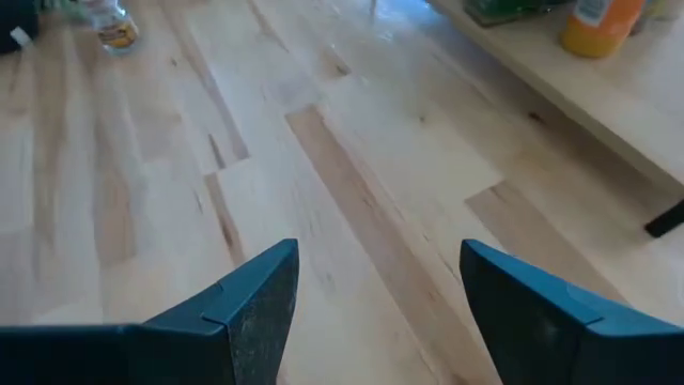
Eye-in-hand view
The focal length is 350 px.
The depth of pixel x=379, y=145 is 0.305m.
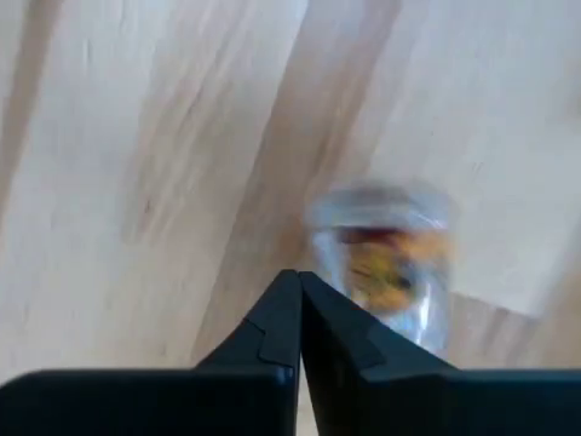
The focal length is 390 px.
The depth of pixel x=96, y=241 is 0.141m.
